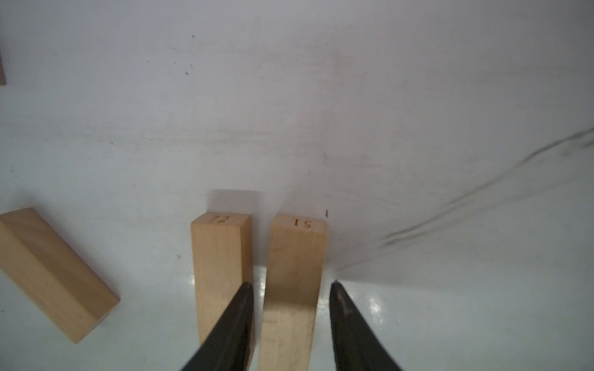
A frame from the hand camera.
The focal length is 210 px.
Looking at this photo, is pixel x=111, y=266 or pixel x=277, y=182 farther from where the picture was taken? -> pixel x=111, y=266
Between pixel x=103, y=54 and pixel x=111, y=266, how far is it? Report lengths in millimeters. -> 109 millimeters
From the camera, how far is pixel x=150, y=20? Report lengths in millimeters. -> 96 millimeters
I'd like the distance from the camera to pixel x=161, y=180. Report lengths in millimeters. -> 108 millimeters
